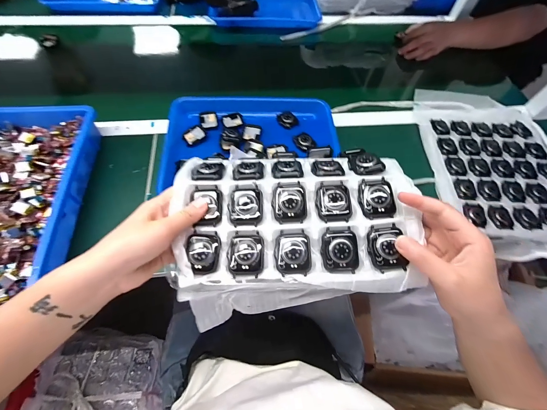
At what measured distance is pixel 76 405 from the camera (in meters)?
0.699

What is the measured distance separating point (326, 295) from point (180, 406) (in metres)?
0.308

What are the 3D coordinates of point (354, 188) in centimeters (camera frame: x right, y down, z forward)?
(9.1, -1.8, 28.7)

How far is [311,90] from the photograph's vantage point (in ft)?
5.736

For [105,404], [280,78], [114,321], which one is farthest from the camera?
[280,78]

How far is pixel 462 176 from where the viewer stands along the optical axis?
0.477m

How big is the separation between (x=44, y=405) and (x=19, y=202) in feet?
2.322

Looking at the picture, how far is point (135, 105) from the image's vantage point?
1.465 meters

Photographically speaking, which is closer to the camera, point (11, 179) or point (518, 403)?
point (518, 403)

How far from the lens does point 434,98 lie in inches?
22.82

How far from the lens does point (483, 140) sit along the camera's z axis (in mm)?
519

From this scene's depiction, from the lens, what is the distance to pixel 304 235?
0.273 m

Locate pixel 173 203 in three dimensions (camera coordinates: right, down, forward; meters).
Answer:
(-0.107, -0.001, 0.274)

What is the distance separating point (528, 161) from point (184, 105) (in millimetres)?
674

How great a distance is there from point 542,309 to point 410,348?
37.0 cm

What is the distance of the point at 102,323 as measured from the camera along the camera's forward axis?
3.337 ft

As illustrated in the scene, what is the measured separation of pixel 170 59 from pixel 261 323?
5.094 feet

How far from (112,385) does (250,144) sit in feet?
2.619

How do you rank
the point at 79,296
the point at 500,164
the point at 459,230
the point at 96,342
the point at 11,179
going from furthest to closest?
the point at 96,342 → the point at 500,164 → the point at 11,179 → the point at 459,230 → the point at 79,296

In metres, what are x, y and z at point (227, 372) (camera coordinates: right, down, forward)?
(-0.072, 0.261, 0.397)

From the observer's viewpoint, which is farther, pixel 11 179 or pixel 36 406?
pixel 36 406

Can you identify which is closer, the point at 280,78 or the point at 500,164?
the point at 500,164

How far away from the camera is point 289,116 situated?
1.736ft
